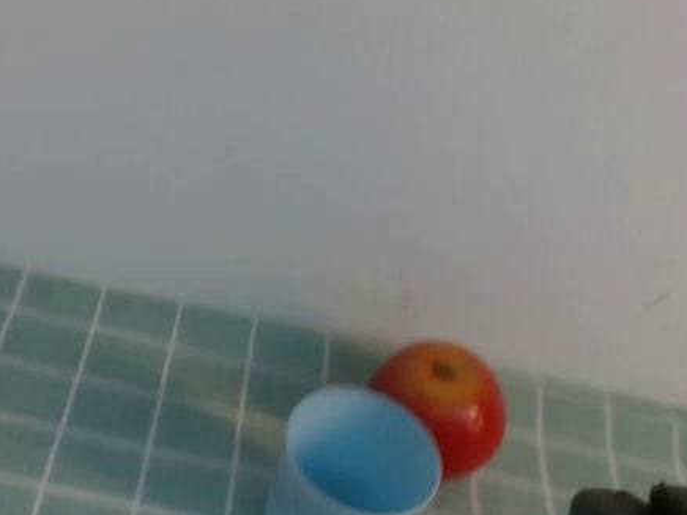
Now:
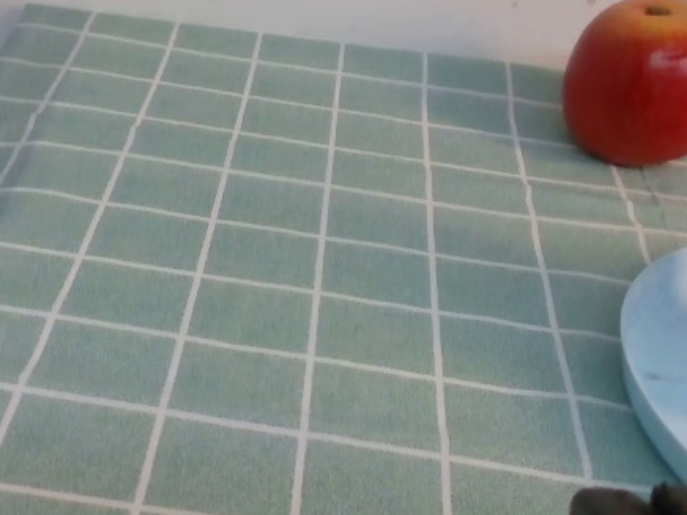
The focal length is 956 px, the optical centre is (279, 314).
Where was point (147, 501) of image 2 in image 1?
out of view
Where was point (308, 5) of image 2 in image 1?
[150, 273]
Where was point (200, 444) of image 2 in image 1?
out of view
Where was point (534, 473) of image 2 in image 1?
out of view
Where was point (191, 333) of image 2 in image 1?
out of view
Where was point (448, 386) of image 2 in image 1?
out of view
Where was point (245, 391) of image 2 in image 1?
out of view
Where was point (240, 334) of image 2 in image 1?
out of view
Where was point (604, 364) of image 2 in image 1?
out of view
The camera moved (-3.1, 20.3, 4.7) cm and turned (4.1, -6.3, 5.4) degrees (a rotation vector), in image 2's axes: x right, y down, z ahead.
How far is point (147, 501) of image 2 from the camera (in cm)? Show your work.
Same point in image 1: out of view, so can't triangulate
Depth by eye ≈ 30.0 cm
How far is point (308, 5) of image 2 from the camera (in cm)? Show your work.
Same point in image 1: (150, 273)
Lens distortion: small
With the camera's turn undone = (150, 273) rotated by (-4.1, 6.3, -5.4) degrees = (256, 349)
Parallax in y = 349 - 5 = 344 px
Pixels from centre = 349 - 314 = 35 px
Depth = (focal length · move down - pixels from centre · move ahead) / parallax = (956 · 20.3 - 35 · 4.7) / 344 = (19406.8 - 164.5) / 344 = 19242.3 / 344 = 55.9 cm
